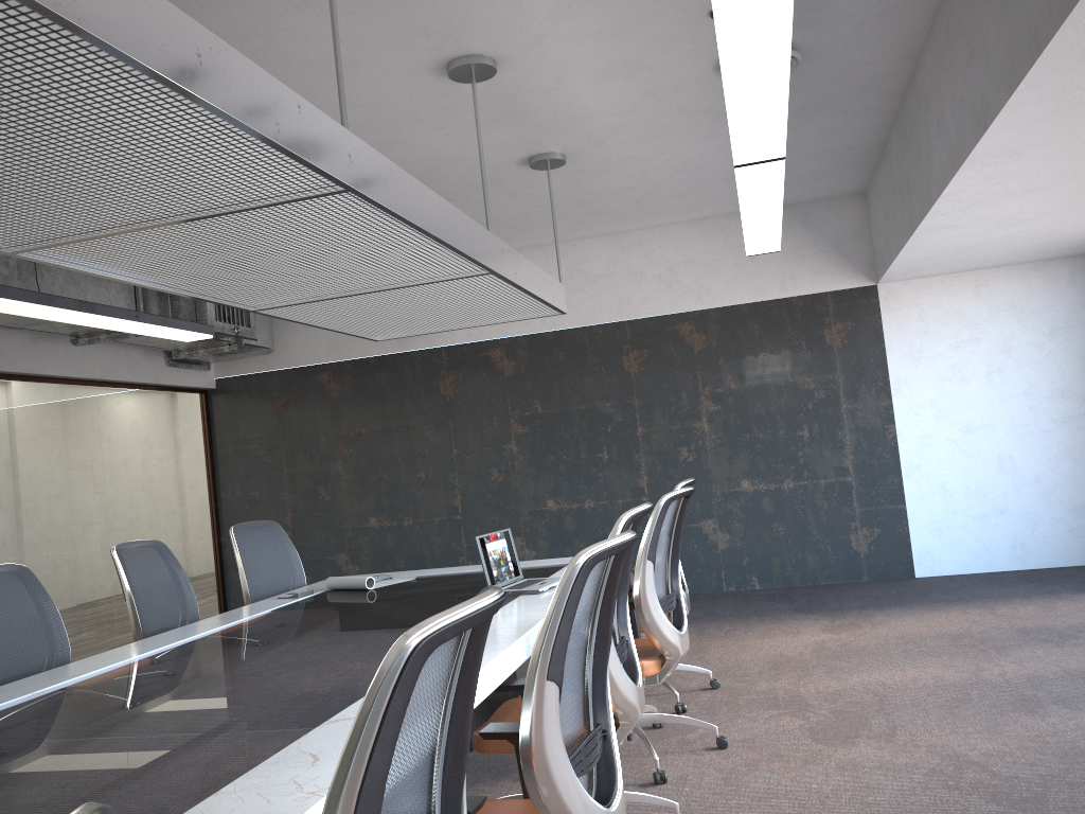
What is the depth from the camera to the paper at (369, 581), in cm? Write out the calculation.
Edges: (325, 584), (414, 580)
Real size across the line of sight ≈ 51.2 cm
Size in the image = √((414 − 325)² + (584 − 580)²) = 89 px
Focal length ≈ 940 px
Distance from the camera = focal length × real size / size in the image = 940 × 51.2 / 89 = 540.8 cm
